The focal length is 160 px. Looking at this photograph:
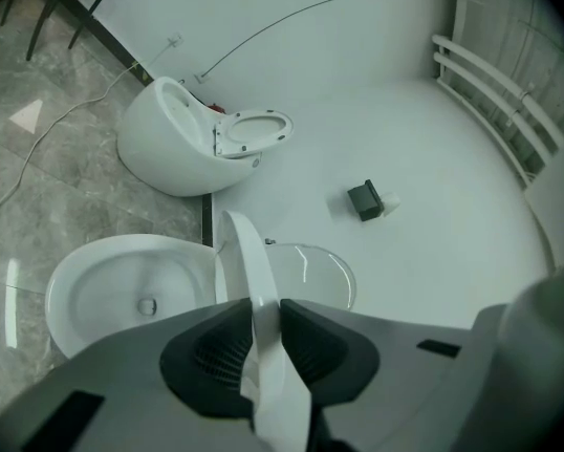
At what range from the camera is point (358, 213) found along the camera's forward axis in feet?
2.777

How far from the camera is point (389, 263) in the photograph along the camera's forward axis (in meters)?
0.726

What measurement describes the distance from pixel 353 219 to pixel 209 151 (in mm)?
827

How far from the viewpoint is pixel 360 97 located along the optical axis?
1.108 metres

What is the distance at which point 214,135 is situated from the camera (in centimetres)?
76.1

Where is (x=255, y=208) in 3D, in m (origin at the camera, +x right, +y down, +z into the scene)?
(-0.177, -0.119, 1.036)

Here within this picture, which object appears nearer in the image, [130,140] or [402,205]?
[130,140]

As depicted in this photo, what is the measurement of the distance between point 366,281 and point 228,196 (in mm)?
1048

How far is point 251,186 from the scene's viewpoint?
3.613 ft

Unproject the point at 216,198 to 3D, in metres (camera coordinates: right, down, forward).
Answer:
(-0.512, -0.214, 1.164)

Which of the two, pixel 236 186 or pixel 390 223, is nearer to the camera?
pixel 390 223

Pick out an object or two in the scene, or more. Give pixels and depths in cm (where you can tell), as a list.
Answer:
- bowl (129,292): 36.4 cm
- toilet seat (254,264)

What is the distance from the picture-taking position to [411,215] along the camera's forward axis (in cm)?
75.7

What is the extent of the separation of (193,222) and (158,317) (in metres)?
0.707

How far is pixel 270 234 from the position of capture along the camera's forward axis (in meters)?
0.947

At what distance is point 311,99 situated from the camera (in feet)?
4.013

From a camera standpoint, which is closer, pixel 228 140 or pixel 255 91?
pixel 228 140

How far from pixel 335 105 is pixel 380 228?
110.5 centimetres
